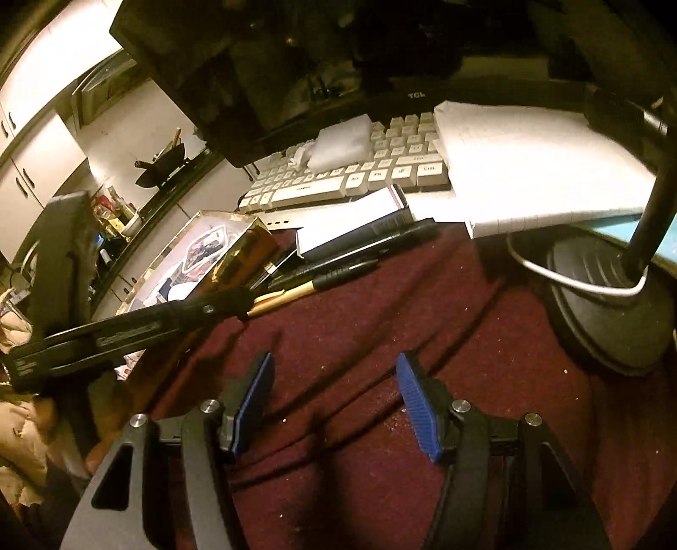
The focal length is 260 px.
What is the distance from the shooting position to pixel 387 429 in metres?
0.117

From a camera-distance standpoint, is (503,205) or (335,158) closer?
(503,205)

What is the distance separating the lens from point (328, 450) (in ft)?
0.400

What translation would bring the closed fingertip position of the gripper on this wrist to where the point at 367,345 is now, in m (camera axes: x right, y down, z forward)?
(0.018, -0.002, 0.026)

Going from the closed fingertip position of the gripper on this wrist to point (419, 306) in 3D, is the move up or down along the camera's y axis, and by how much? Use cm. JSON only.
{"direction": "up", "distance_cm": 2.5}

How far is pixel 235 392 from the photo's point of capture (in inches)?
3.31

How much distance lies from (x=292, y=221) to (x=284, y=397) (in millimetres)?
191

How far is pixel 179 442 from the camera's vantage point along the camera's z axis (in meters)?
0.063

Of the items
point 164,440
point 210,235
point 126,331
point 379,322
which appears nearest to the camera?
point 164,440

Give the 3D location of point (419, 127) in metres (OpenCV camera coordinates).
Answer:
(0.088, -0.166, 0.223)

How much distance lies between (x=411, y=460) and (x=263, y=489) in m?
0.090

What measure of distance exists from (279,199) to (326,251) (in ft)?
0.428

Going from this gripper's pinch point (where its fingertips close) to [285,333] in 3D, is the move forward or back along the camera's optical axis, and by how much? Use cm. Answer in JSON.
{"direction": "forward", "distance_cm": 6.3}

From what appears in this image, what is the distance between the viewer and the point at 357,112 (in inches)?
10.29

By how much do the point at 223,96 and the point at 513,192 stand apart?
0.391 metres

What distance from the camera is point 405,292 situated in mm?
165

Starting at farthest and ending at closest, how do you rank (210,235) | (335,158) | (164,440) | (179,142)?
(179,142)
(210,235)
(335,158)
(164,440)

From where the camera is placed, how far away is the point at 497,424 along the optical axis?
0.067 metres

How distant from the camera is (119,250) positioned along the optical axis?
2.571 ft

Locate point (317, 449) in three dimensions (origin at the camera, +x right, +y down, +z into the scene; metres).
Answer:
(-0.010, 0.089, 0.125)

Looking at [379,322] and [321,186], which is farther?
[321,186]

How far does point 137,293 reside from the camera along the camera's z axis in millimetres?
351

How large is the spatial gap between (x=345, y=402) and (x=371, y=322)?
0.053m

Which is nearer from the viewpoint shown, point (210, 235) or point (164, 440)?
point (164, 440)

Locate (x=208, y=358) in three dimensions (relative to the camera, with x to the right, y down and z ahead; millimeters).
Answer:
(-116, 65, 214)

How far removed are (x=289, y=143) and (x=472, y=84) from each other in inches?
10.50

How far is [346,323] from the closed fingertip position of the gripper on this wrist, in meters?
0.045
